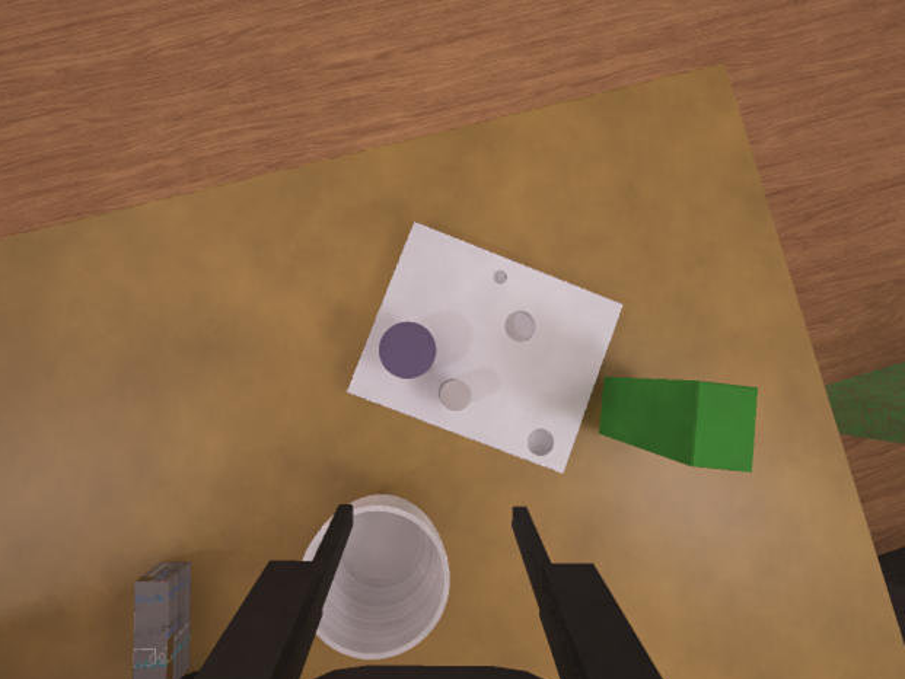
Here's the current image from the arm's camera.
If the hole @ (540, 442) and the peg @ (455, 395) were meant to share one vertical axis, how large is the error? 6.7 cm
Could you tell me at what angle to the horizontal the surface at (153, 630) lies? 0 degrees
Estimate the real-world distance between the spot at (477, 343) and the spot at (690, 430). 12.9 cm
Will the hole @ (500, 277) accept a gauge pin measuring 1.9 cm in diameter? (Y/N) N
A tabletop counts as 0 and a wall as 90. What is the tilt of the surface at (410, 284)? 0 degrees
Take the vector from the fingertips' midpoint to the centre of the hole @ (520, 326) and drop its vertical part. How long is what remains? 11.0 cm
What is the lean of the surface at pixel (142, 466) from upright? 90 degrees
